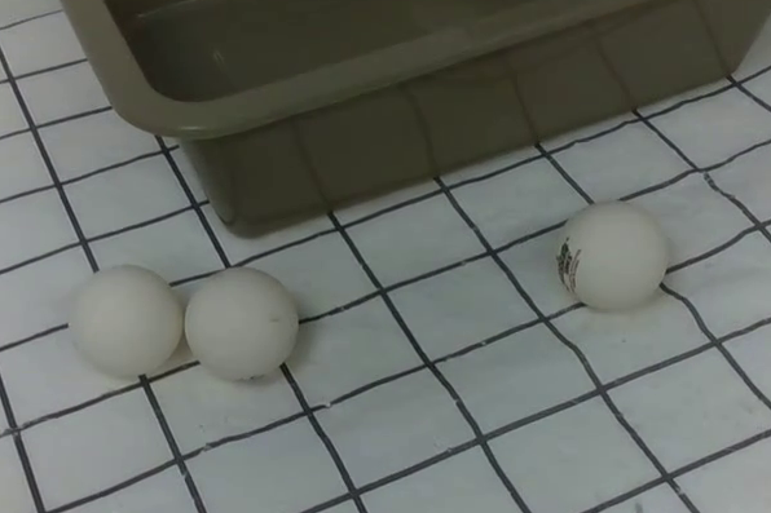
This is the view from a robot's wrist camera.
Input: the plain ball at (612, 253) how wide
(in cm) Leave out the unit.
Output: 3.9
